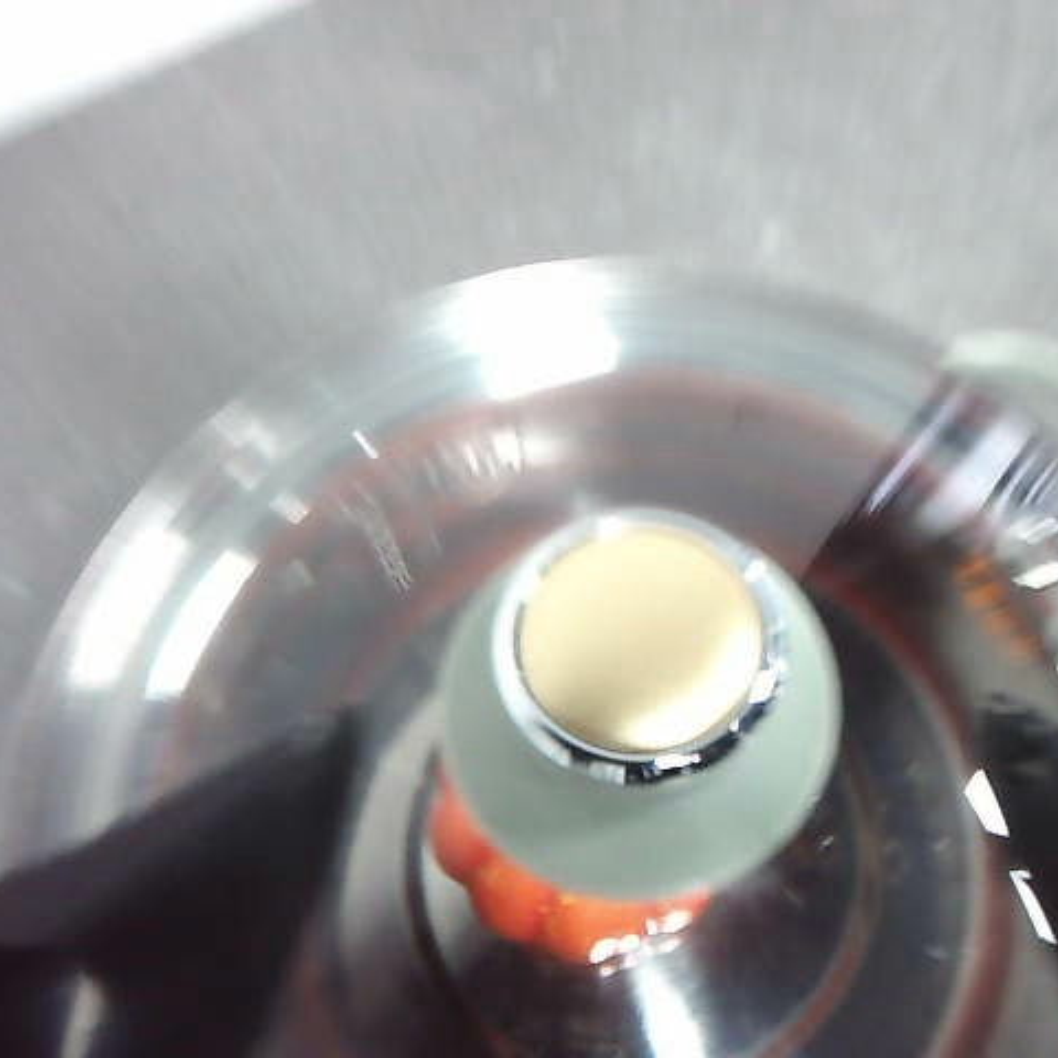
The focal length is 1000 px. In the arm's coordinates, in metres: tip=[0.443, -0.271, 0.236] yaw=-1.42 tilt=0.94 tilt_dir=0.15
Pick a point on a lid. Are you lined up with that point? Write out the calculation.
Lid: at (668, 571)
Where the gripper would land if lowered vertically: (673, 834)
Gap right in the image: about -0.001 m
Gap up in the image: about 0.040 m
Image right, in the arm's axes = (cos(yaw), sin(yaw)) = (cos(-1.42), sin(-1.42)) = (0.150, -0.989)
Image up, in the arm's axes = (-sin(yaw), cos(yaw)) = (0.989, 0.150)
Move = gap right * image right + gap up * image up = -0.001 * (0.150, -0.989) + 0.040 * (0.989, 0.150) = (0.039, 0.007) m
Target = tip + move = (0.443, -0.271) + (0.039, 0.007) = (0.482, -0.264) m
Length of the move = sqrt(0.039^2 + 0.007^2) = 0.040 m
Lined up (within 0.02 m)? 0.040 >= 0.02, so no
